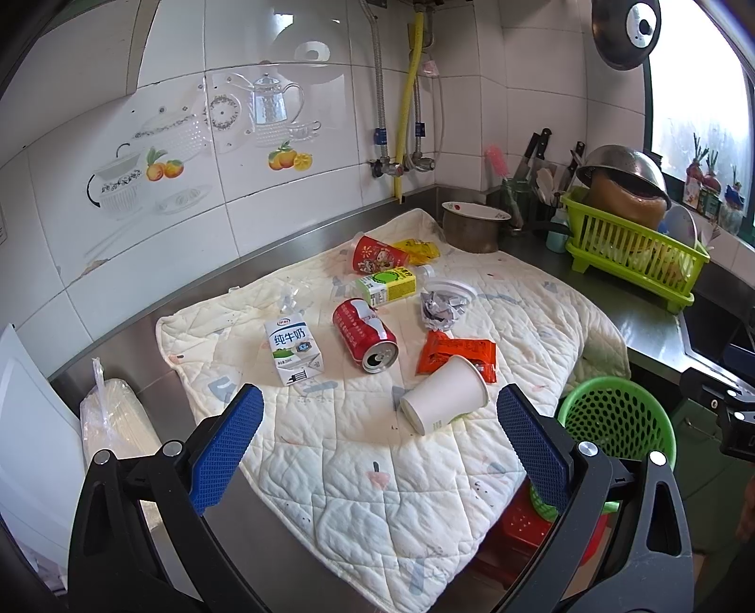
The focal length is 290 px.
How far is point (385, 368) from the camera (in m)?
0.405
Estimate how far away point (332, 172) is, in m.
0.580
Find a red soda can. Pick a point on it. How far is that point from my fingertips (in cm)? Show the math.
Where the fingertips would meet: pixel (379, 380), depth ≈ 13.1 cm
Red soda can: pixel (373, 348), depth ≈ 37.3 cm
Ahead = object depth - fingertip depth = 37.3 - 13.1 = 24.2 cm
Right of the fingertips ≈ -0.8 cm
Down from the fingertips ≈ 2.1 cm
Total distance = √(ahead² + right² + down²) = √(24.2² + (-0.8)² + 2.1²) = 24.3 cm
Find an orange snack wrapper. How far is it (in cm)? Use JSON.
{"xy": [439, 348], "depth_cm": 39.1}
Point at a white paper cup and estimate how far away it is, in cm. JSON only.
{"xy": [454, 390], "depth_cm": 30.1}
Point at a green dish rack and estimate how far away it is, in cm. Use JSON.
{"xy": [627, 250], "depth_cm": 48.4}
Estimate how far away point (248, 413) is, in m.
0.098
